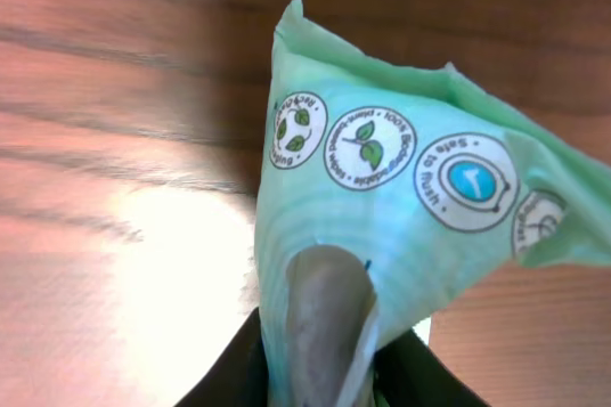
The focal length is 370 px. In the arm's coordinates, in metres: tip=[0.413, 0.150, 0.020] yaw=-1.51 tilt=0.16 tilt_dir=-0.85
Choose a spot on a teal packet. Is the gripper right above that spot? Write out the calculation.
Teal packet: pixel (416, 177)
Going straight down, the gripper lands at: (305, 278)
Gap right in the picture: about 0.022 m
Gap up in the picture: about 0.043 m
Picture right, in the arm's axes = (cos(yaw), sin(yaw)) = (cos(-1.51), sin(-1.51)) = (0.061, -0.998)
Picture up, in the arm's axes = (-sin(yaw), cos(yaw)) = (0.998, 0.061)
Move = gap right * picture right + gap up * picture up = 0.022 * (0.061, -0.998) + 0.043 * (0.998, 0.061) = (0.044, -0.019) m
New position = tip + move = (0.413, 0.150) + (0.044, -0.019) = (0.457, 0.131) m
Distance to move = sqrt(0.044^2 + (-0.019)^2) = 0.048 m
Lined up (within 0.02 m)? 0.048 >= 0.02, so no
